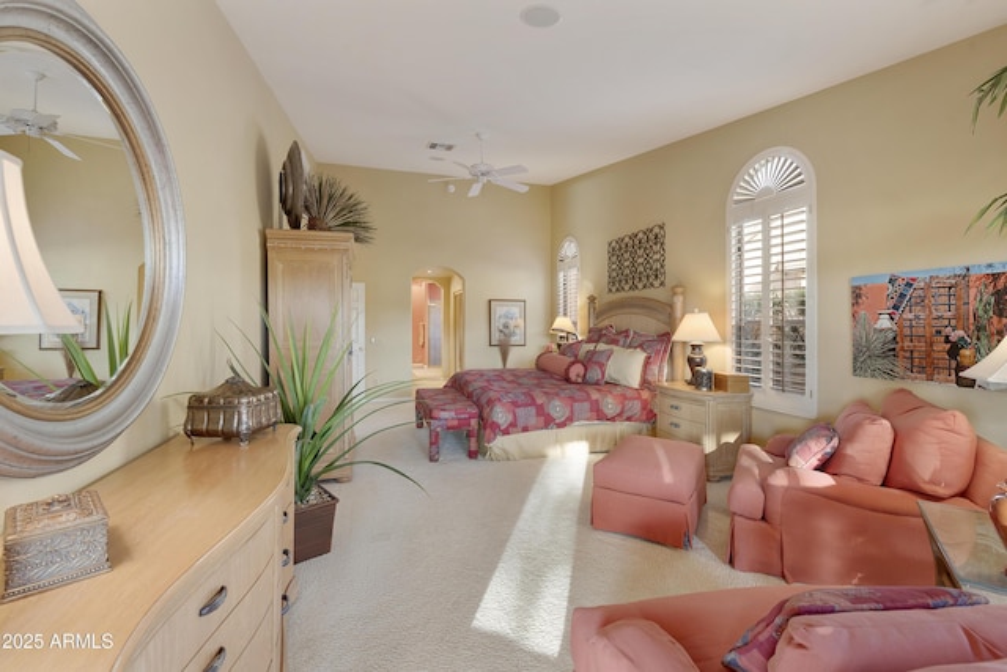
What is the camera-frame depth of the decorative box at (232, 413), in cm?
176.3
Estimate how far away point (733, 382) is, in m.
3.950
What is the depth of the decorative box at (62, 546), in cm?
85.9
